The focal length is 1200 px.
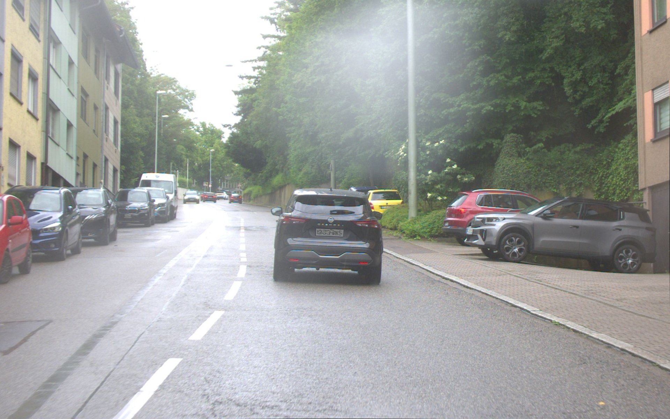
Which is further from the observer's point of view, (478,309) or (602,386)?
(478,309)

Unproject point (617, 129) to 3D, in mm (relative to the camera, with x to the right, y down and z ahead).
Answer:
(9809, -2581, 41190)

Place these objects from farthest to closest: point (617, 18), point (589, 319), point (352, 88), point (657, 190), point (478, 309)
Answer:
point (352, 88)
point (617, 18)
point (657, 190)
point (478, 309)
point (589, 319)

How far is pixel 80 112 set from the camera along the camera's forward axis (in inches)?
1915

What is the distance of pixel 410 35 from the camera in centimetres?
4294

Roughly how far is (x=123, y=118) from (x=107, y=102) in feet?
21.4

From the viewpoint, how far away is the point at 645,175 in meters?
35.0

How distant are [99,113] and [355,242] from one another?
123ft

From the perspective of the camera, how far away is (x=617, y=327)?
1388cm

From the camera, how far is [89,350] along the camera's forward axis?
1115 centimetres

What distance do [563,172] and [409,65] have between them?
6.78 m

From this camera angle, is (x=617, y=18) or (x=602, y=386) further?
(x=617, y=18)

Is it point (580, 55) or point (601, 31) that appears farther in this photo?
point (601, 31)

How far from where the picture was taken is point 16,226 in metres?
20.1

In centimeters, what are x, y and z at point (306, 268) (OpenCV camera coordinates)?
(-43, 101, 1930)

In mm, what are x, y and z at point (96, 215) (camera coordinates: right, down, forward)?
(-6522, 283, 32959)

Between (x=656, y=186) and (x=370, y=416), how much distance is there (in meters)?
22.6

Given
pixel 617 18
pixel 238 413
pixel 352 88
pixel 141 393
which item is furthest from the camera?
pixel 352 88

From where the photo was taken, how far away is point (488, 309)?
632 inches

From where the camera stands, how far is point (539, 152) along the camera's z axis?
125ft

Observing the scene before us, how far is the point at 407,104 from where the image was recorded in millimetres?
40298

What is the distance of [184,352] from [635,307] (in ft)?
24.0

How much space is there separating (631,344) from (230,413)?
18.3 feet
